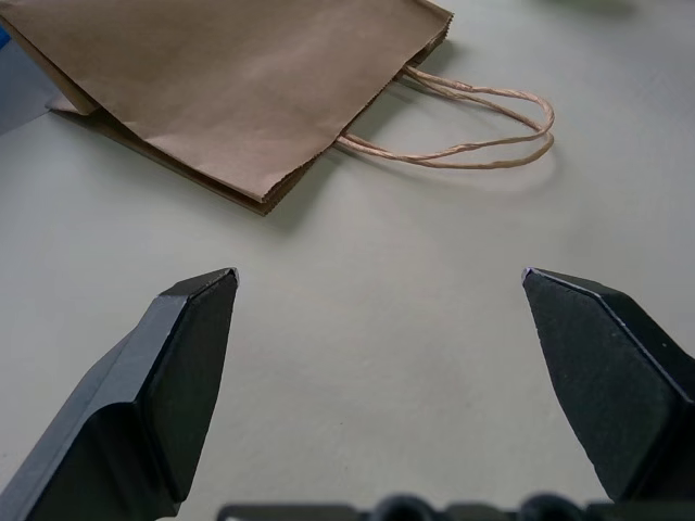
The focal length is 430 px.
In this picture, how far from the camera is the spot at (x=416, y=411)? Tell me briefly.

13.6 cm, roughly.

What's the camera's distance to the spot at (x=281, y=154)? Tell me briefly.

The camera is 19.1 cm from the spot at (x=281, y=154).

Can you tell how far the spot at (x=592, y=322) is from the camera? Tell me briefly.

I'd say 7.8 cm.

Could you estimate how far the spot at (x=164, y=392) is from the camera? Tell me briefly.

The spot at (x=164, y=392) sits about 6.4 cm away.

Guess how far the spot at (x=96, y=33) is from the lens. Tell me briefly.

That's 19.2 cm.

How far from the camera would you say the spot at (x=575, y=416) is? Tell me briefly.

Roughly 8.1 cm.

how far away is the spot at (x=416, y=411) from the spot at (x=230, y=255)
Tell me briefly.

8.7 cm or so.

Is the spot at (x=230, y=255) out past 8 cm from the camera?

Yes

